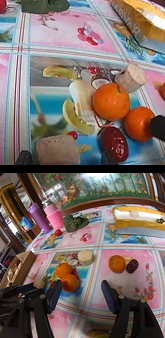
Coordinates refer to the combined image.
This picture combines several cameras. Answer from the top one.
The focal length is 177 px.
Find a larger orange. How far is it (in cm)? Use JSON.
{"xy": [111, 101], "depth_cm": 14.9}
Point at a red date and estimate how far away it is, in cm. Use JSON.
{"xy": [115, 143], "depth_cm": 13.5}
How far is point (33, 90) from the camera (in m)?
0.165
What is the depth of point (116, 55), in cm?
23.5
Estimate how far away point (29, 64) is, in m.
0.183
